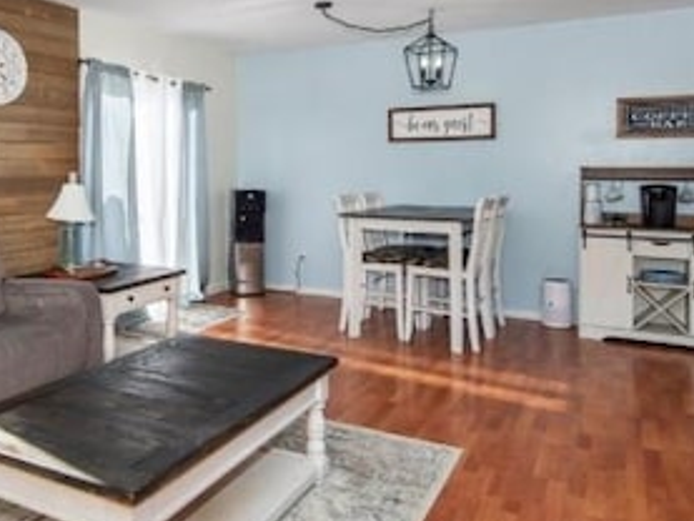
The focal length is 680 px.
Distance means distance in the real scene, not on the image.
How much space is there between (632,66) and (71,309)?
4315 mm

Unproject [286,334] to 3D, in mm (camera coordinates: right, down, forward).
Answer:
(-463, 500, 4835)

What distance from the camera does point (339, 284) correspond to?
6.32m

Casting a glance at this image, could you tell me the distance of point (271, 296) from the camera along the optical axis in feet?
20.3

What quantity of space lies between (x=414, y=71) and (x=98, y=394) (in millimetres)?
4112

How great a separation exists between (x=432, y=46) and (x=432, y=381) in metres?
2.07

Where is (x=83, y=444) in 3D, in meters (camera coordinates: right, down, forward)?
(-0.72, 0.50, 1.80)

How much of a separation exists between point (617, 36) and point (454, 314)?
2497mm

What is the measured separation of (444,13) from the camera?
484 centimetres

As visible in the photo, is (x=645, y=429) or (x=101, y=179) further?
(x=101, y=179)

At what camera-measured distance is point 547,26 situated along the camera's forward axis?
17.7ft

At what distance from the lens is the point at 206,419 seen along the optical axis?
2035mm

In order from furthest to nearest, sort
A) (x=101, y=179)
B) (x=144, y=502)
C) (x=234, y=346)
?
(x=101, y=179) → (x=234, y=346) → (x=144, y=502)

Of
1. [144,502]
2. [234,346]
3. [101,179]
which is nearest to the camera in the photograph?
[144,502]

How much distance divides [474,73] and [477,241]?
176 centimetres

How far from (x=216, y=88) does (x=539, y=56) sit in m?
2.73

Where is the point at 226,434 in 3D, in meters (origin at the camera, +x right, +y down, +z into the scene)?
(-0.36, 0.49, 1.97)

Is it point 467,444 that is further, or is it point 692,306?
point 692,306

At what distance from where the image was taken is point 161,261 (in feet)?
17.8

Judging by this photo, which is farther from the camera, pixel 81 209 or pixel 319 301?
pixel 319 301

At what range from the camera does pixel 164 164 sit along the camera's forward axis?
536 centimetres

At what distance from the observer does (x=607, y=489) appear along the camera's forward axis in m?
2.86

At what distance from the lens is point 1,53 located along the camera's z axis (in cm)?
371
